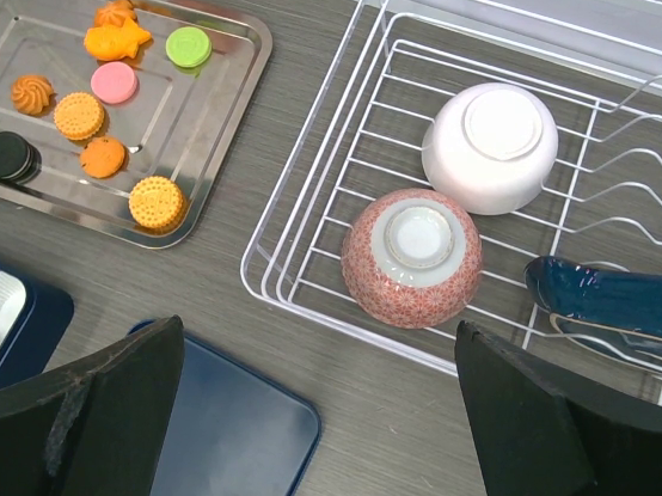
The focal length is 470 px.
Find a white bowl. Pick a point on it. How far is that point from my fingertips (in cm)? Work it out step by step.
Where the fingertips would meet: pixel (316, 332), depth: about 14.9 cm
White bowl: pixel (489, 145), depth: about 35.4 cm
Forward = object depth - fingertip depth = 35.4 - 14.9 = 20.5 cm
Right of the fingertips: about 12.7 cm
Down from the fingertips: about -11.7 cm
Total distance = sqrt(forward^2 + right^2 + down^2) = sqrt(20.5^2 + 12.7^2 + (-11.7)^2) = 26.8 cm
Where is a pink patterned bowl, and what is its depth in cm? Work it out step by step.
Position in the image: (412, 255)
Edges: (342, 258), (482, 258)
Apparent span = 482 - 342 = 140 px
True span: about 10.7 cm
Depth = focal length * true span / apparent span = 470 * 10.7 / 140 = 35.9 cm
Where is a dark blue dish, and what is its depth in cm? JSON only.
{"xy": [649, 317], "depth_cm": 27.1}
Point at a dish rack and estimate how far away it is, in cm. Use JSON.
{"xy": [619, 204], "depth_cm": 41.0}
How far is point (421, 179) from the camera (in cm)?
41.3
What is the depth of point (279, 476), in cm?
37.1
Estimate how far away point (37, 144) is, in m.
0.46
